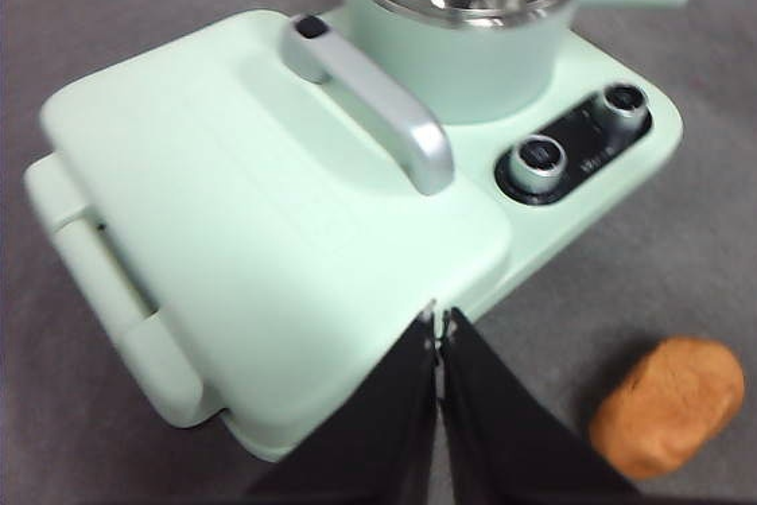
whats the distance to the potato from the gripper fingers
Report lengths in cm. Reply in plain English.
Right now, the potato is 24.1 cm from the gripper tips.
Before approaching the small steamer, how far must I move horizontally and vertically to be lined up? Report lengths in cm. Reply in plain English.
In the plane perpendicular to the gripper's axis, the tool must move to align with the small steamer by 1.2 cm right and 2.7 cm up.
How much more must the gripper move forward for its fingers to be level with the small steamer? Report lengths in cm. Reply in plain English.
The forward offset of the small steamer from the gripper's fingertips along the approach axis is 25.1 cm.
